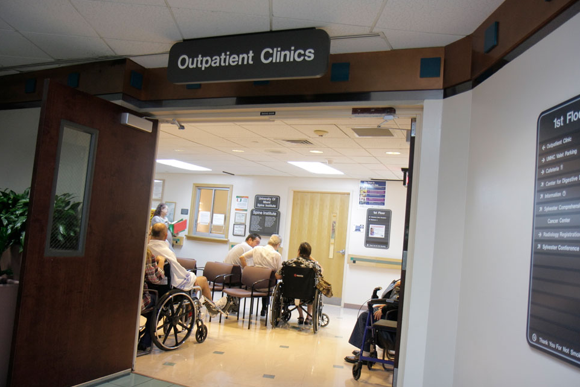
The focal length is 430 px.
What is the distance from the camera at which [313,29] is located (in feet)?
8.74

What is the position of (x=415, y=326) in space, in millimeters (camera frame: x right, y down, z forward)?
(798, 847, 2755)

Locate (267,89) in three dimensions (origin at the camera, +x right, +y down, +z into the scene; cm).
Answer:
(-17, -79, 326)

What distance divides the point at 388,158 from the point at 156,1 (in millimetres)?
4143

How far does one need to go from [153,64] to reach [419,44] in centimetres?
213

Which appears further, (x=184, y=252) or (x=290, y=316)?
(x=184, y=252)

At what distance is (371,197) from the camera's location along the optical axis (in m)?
8.53

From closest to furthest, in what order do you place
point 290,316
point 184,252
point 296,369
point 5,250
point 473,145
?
1. point 473,145
2. point 5,250
3. point 296,369
4. point 290,316
5. point 184,252

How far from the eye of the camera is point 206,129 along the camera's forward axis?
5055mm

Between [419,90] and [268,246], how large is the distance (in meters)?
4.75

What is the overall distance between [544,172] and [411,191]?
3.75ft

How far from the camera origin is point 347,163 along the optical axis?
22.5 feet

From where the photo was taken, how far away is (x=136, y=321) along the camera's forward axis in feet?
12.2

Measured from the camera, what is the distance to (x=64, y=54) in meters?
3.58

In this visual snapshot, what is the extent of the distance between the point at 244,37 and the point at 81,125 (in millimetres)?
1352

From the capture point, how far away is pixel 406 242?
294 centimetres

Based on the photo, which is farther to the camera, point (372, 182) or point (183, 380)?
point (372, 182)

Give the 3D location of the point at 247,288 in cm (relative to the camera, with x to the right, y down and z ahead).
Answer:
(-66, 147, 672)

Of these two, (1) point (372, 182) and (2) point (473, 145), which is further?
(1) point (372, 182)

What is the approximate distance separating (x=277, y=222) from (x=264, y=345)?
13.5 feet

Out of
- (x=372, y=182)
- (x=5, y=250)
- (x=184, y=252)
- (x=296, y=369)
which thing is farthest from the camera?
(x=184, y=252)

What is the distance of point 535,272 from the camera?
1.82 metres

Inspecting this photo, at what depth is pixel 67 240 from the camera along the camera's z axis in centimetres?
307
